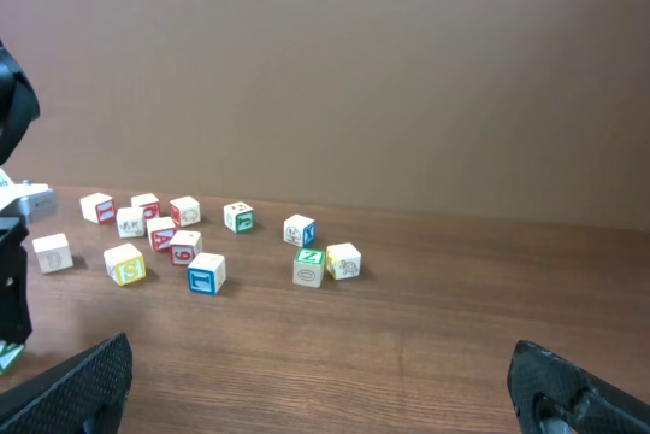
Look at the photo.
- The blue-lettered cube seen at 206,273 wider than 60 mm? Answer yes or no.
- no
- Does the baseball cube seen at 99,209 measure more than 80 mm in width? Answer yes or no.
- no
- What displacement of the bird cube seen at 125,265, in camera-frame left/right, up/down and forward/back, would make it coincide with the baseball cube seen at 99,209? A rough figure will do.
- 98 mm left, 62 mm up and 122 mm forward
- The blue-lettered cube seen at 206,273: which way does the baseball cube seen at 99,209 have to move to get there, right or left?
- right
